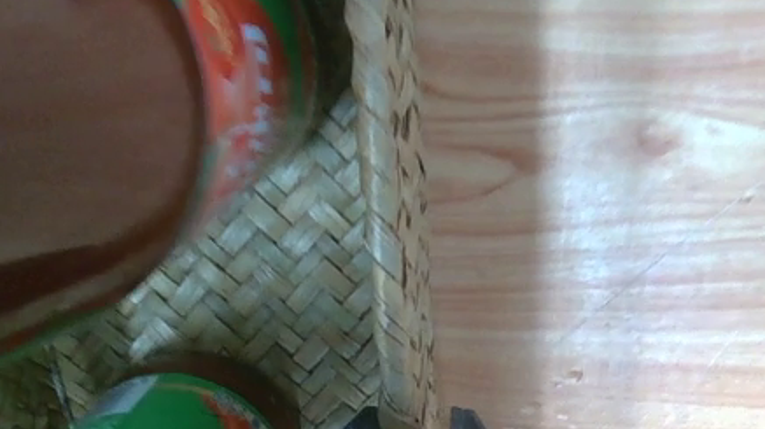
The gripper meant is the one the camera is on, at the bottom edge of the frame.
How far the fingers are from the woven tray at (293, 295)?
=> 5.4 centimetres.
